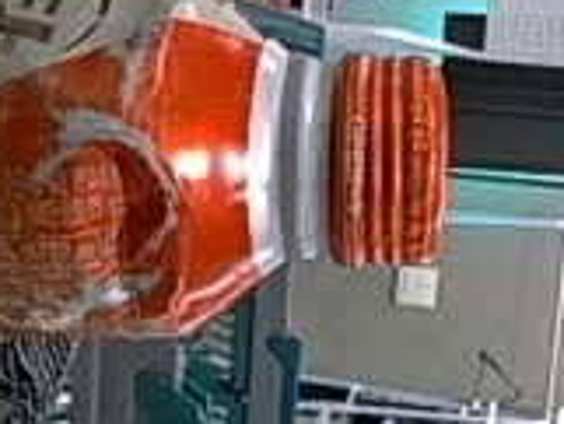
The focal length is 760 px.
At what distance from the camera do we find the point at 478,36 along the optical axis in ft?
5.18

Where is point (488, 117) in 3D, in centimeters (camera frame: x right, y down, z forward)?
(43.6, -19.9, 155.5)

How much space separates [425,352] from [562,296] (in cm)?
49.0

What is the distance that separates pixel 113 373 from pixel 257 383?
0.32 metres

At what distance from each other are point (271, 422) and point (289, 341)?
71 millimetres

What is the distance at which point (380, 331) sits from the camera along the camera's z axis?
2.41 m

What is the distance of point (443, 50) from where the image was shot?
1456 mm

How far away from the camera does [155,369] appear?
34.5cm

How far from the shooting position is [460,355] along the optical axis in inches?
93.54

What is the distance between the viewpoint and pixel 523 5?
1.49 metres

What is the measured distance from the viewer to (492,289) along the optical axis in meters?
2.32

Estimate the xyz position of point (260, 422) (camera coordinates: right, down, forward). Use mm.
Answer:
(-16, 176, 660)

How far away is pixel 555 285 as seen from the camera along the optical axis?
90.13 inches
